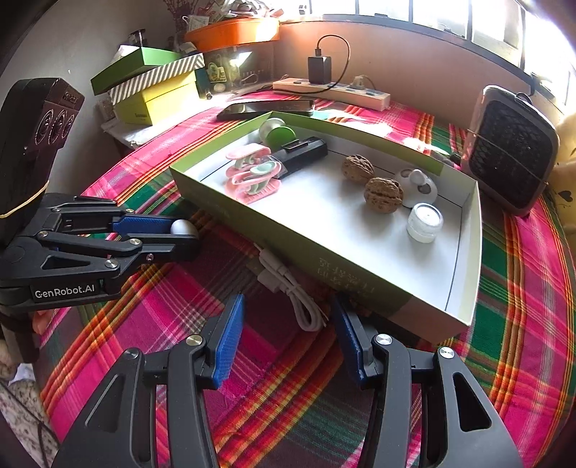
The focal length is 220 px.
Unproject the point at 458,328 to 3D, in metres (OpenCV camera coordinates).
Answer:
(0.085, 0.043, 0.079)

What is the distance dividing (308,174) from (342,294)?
0.419 feet

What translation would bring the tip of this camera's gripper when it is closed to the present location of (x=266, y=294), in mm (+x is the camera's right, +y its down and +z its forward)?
(-13, -4, 4)

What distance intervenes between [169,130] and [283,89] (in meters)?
0.258

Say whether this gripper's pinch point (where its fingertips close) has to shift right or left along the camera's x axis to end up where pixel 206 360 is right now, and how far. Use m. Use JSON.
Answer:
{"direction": "left", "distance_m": 0.031}

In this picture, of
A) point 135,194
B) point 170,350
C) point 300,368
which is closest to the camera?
point 170,350

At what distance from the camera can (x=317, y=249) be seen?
11.2cm

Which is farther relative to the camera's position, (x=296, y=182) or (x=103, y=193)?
(x=103, y=193)

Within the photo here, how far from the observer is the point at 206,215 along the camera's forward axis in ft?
0.587

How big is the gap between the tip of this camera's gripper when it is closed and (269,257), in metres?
0.030

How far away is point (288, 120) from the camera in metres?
0.230

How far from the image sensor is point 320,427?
0.082 m

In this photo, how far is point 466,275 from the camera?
0.107 meters

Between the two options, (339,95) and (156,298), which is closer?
(156,298)

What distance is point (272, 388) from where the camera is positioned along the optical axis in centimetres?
9.8

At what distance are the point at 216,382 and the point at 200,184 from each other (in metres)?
0.130

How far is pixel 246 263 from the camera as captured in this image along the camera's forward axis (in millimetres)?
148

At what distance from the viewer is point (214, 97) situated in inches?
17.98

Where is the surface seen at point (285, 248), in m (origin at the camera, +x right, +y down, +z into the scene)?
(0.000, 0.004, 0.132)

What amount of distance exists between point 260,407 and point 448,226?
191mm

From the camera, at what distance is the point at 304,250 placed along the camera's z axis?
120 mm

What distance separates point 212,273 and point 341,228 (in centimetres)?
9.7

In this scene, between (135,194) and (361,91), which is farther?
(361,91)

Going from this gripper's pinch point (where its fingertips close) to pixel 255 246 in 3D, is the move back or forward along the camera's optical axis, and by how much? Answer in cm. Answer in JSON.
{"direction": "forward", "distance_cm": 2.6}

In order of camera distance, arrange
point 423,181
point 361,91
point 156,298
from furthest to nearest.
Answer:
point 361,91 > point 423,181 > point 156,298

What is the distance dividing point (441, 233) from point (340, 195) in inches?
3.66

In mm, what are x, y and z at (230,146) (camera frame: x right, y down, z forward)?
(-58, -101, 214)
